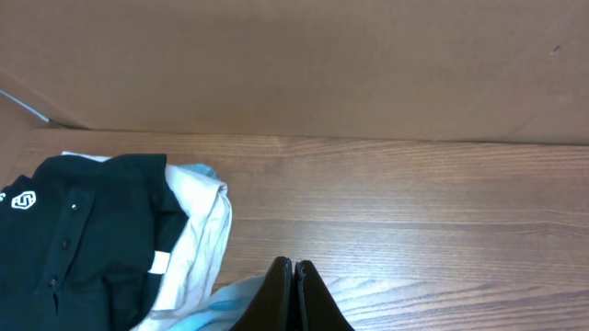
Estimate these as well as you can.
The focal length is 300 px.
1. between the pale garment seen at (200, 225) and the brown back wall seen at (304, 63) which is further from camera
the pale garment
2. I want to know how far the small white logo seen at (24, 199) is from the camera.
roughly 13.2in
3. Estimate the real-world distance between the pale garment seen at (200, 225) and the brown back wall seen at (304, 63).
roughly 10.8in
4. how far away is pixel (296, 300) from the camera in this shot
roughly 3.1in
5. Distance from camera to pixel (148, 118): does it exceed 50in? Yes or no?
no
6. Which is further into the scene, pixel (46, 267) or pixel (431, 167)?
pixel (431, 167)
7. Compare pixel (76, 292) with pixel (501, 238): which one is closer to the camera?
pixel (76, 292)
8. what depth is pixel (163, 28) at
roughly 12.7in
